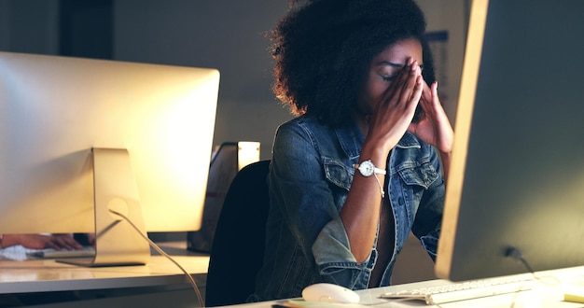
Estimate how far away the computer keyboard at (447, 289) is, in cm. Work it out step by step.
Opposite edges: (383, 297), (530, 277)
Real span ≈ 22.3 cm
Apparent span = √((530 − 383)² + (297 − 277)²) = 148 px
Focal length ≈ 770 px
Depth = focal length × real span / apparent span = 770 × 22.3 / 148 = 116.0 cm
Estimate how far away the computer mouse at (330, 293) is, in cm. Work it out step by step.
Opposite edges: (301, 292), (358, 295)
Real span ≈ 7.9 cm
Apparent span = √((358 − 301)² + (295 − 292)²) = 57 px
Depth = focal length × real span / apparent span = 770 × 7.9 / 57 = 106.7 cm
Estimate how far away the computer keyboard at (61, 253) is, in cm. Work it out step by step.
Opposite edges: (27, 256), (95, 251)
Real span ≈ 18.3 cm
Apparent span = √((95 − 27)² + (256 − 251)²) = 68 px
Depth = focal length × real span / apparent span = 770 × 18.3 / 68 = 207.2 cm
